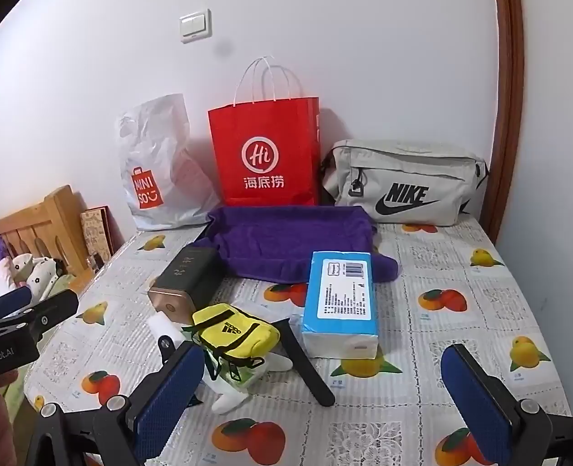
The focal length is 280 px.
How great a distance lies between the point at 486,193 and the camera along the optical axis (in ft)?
2.135

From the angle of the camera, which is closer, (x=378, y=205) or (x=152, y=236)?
(x=378, y=205)

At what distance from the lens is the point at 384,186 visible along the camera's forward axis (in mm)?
566

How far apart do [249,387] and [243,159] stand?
478 millimetres

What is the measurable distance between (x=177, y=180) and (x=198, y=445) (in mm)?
525

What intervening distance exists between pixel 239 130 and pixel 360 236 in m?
0.346

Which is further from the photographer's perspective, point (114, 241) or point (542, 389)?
point (114, 241)

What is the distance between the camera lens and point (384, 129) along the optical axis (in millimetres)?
644

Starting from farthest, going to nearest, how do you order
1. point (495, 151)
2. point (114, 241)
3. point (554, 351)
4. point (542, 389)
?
point (114, 241), point (495, 151), point (554, 351), point (542, 389)

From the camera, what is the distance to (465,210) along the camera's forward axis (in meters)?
0.687

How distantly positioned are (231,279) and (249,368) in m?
0.234

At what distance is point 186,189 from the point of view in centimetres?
62.3

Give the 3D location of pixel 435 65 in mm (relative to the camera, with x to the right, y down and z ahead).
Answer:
(347, -432, 532)

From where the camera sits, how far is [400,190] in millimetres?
558

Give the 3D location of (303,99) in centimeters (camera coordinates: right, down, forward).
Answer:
(2.8, -27.8, 53.3)

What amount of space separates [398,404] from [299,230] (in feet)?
1.367

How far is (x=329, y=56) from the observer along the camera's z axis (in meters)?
0.580

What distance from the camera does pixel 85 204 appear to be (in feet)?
3.016

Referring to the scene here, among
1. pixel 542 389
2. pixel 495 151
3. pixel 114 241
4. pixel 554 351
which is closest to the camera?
pixel 542 389

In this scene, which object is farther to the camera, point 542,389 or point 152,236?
point 152,236

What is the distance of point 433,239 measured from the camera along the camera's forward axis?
21.10 inches

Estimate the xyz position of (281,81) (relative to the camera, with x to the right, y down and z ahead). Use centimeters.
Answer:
(-2.3, -38.1, 63.1)

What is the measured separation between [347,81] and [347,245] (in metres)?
0.407
